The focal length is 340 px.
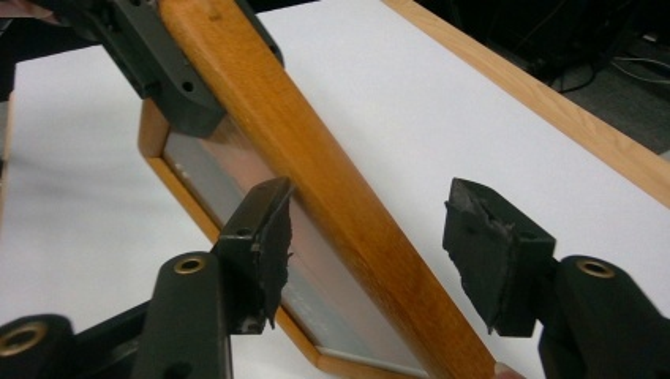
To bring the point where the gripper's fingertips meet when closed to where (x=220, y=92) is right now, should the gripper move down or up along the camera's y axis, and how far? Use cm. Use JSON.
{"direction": "up", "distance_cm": 3.4}

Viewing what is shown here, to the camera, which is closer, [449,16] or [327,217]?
[327,217]

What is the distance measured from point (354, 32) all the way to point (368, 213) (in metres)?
0.444

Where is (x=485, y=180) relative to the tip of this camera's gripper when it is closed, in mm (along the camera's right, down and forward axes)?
(128, -14, 196)

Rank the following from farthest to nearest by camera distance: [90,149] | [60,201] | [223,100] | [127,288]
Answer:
[90,149], [60,201], [127,288], [223,100]

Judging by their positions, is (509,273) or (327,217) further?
(327,217)

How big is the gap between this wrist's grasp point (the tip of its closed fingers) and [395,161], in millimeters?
220

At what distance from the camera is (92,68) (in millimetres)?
426

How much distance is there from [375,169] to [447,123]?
0.105 metres

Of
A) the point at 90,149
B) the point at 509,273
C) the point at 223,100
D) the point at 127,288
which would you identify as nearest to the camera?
the point at 509,273

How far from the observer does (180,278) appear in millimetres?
62

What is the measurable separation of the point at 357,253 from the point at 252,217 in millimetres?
36

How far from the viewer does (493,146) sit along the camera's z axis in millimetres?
338

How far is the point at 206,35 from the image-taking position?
0.095 m

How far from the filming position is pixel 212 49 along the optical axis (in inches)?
3.73

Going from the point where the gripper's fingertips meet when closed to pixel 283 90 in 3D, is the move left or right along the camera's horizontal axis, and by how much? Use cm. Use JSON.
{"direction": "left", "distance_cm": 2.4}

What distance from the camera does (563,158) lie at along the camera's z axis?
329mm

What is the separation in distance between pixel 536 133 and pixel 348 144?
0.195 metres

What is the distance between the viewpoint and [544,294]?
2.66 inches

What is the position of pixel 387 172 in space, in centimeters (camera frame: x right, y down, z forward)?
(4.9, -1.5, 31.5)

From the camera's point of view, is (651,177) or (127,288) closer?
(127,288)

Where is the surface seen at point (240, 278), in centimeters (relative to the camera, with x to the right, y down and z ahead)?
(-1.9, 1.8, 7.0)

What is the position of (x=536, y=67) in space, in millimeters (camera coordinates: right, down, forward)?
(848, -513, 1431)

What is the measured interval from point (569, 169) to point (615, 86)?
161.4cm

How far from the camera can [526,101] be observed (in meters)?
0.415

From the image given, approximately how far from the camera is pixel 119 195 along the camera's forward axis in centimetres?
29.8
